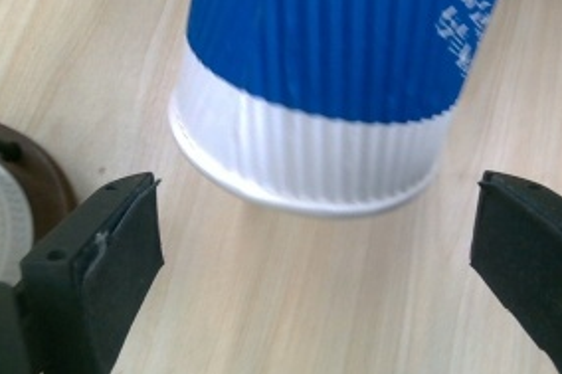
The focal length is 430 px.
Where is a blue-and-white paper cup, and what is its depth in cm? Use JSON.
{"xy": [337, 22], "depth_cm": 7.6}
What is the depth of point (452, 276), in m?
0.194
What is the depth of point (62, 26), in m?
0.207
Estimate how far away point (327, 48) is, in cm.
7.8
